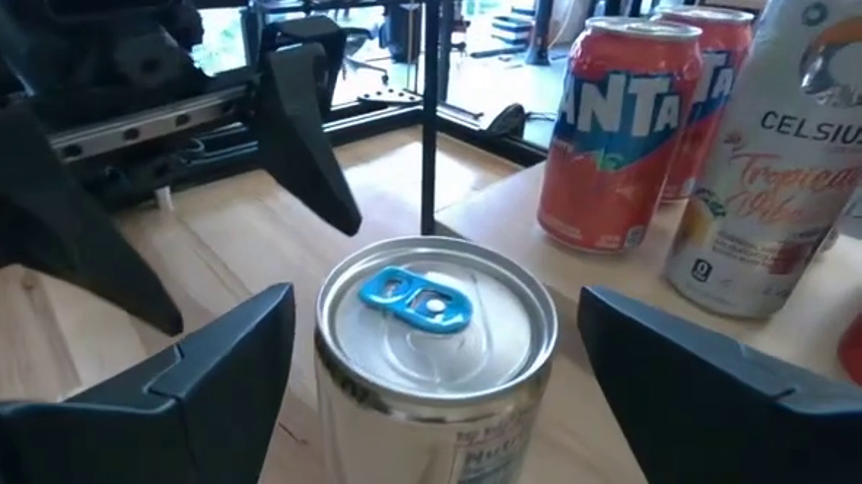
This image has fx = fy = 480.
The gap from the gripper tips to the red canned beverage located at x=636, y=63 is around 17.3 cm.
Before approaching the can located at x=435, y=333, the arm must first move 0.3 cm left and 0.5 cm down.
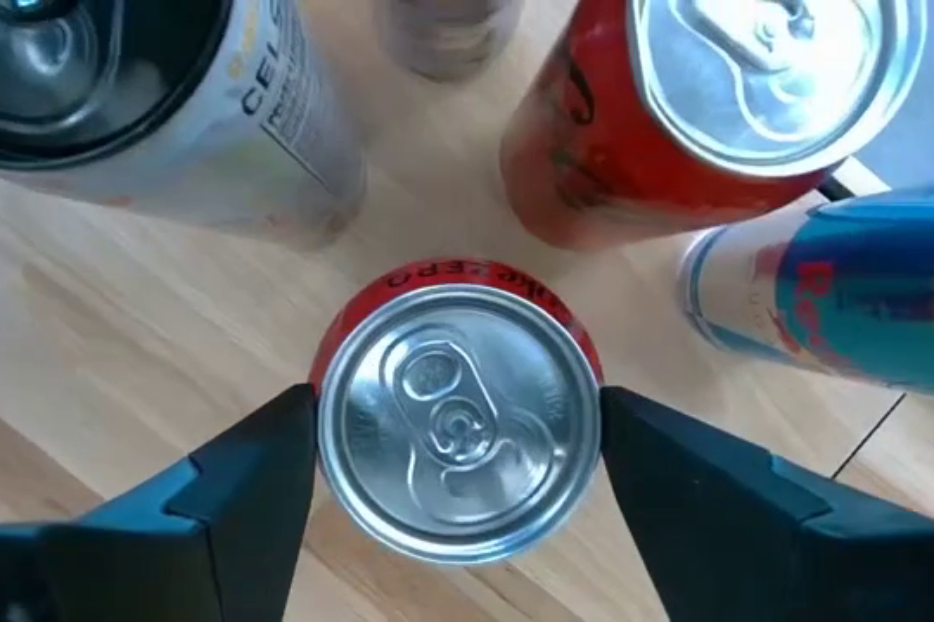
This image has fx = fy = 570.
The gap from the gripper tips to the blue-tabbed can located at x=820, y=287 is around 10.7 cm.
